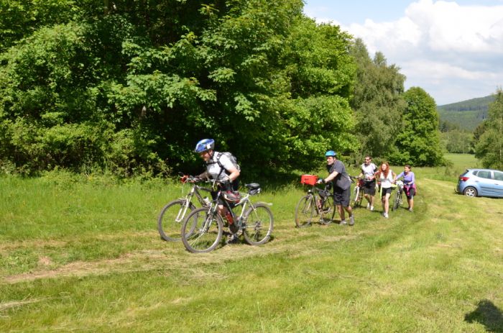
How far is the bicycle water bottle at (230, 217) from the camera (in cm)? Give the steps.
Edge pixels: (225, 208), (232, 224)
Real size ≈ 36.1 cm
Apparent size = √((232 − 225)² + (224 − 208)²) = 17 px
Focal length ≈ 400 px
Distance from the camera = focal length × real size ÷ apparent size = 400 × 36.1 ÷ 17 = 849.4 cm
